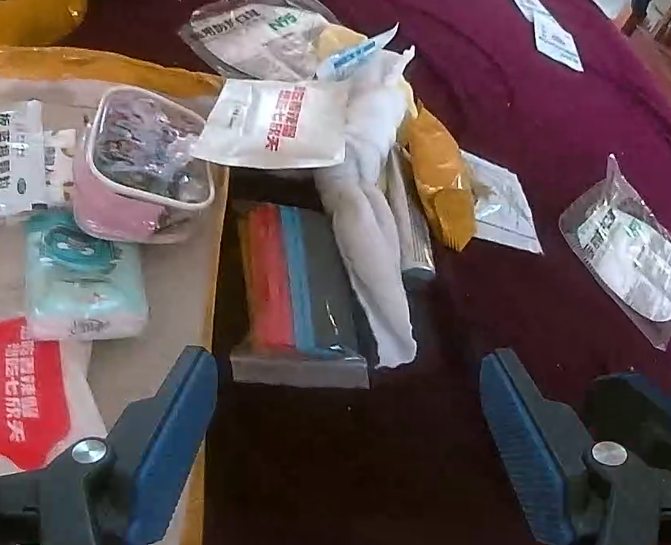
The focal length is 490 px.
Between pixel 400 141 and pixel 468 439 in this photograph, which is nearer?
pixel 468 439

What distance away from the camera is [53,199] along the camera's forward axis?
21.6 cm

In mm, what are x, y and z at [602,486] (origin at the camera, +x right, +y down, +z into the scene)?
(45, 38, 68)

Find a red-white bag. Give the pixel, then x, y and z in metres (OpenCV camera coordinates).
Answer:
(28, 392), at (-0.121, 0.050, 0.161)

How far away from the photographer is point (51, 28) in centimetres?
30.2

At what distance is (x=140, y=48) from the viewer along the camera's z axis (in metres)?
0.33

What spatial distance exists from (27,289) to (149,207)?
0.07m

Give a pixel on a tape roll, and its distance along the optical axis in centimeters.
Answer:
(28,4), 27.3 centimeters

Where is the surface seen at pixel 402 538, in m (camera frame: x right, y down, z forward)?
(0.030, 0.126, 0.204)

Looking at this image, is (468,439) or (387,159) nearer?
(468,439)

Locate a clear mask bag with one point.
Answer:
[627, 250]

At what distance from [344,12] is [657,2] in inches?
139.57

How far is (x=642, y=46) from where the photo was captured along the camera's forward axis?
98.71 inches

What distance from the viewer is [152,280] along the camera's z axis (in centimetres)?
22.2

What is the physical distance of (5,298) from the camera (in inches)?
7.84

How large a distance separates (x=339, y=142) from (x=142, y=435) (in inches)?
7.73

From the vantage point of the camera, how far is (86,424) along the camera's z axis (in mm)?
161

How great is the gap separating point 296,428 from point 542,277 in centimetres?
19.7

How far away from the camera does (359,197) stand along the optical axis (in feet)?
0.86

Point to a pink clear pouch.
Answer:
(145, 175)

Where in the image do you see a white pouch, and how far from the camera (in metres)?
(271, 123), 0.249 metres

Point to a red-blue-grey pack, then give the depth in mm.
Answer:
(297, 305), 234 mm

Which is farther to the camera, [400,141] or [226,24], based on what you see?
[226,24]
